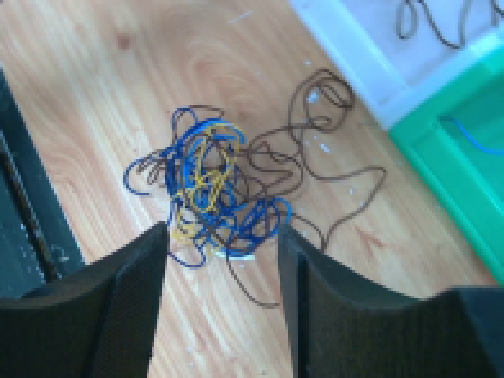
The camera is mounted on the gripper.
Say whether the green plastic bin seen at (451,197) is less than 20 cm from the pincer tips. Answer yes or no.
yes

